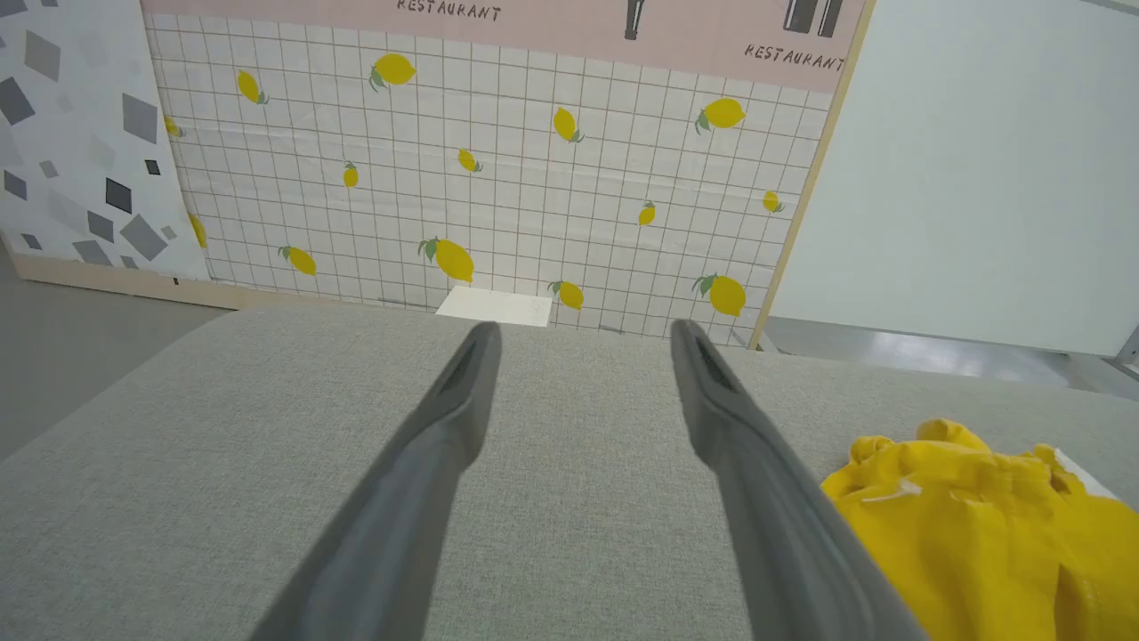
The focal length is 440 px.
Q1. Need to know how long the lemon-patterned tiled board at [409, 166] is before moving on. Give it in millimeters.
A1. 1210 mm

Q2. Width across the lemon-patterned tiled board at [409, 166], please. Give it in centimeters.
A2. 45.3 cm

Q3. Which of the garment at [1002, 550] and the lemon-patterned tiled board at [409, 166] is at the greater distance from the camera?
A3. The lemon-patterned tiled board

